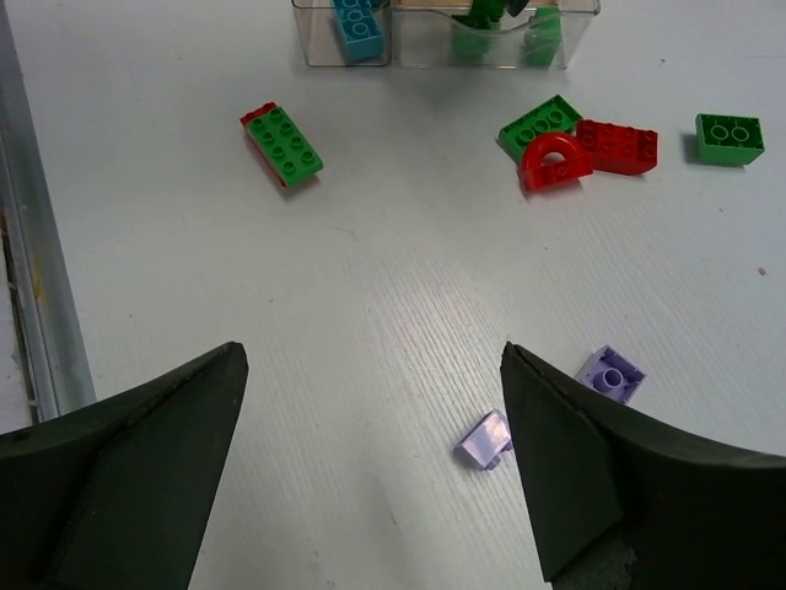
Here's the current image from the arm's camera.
Say how far the tool tip is from the green brick at (730, 140). Answer in a sentence.
Answer:
The separation between the fingertips and the green brick at (730, 140) measures 15.2 inches.
